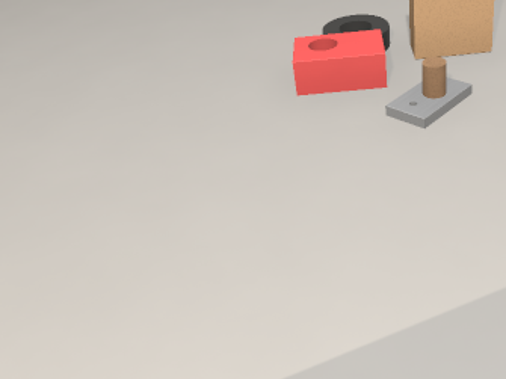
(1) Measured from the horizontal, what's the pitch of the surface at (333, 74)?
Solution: About 90°.
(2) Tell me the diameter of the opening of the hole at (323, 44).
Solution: About 2.5 cm.
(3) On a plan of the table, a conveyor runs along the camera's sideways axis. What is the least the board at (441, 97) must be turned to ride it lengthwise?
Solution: About 42°.
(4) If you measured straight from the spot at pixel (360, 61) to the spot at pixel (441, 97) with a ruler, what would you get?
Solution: About 7.5 cm.
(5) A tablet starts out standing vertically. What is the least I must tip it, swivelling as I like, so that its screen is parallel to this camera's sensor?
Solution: About 35°.
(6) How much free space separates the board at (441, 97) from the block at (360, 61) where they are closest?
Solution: About 2.8 cm.
